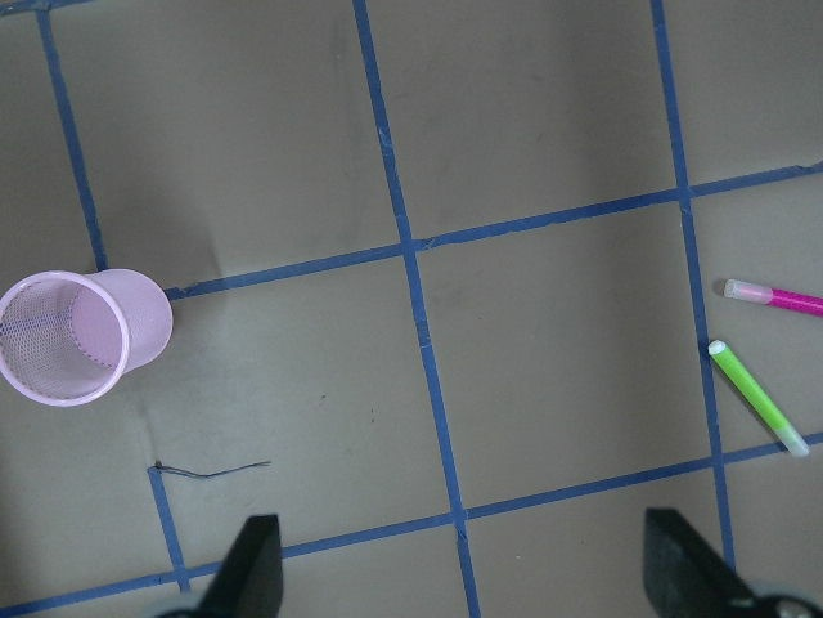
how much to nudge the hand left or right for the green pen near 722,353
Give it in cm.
For the green pen near 722,353: 25.1 cm right.

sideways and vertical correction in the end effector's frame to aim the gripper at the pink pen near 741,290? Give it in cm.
The gripper should go 26.8 cm right and 3.4 cm up.

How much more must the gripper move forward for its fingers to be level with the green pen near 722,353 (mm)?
Estimated 353 mm.

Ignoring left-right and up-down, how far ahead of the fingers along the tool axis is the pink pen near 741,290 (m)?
About 0.360 m along the axis.

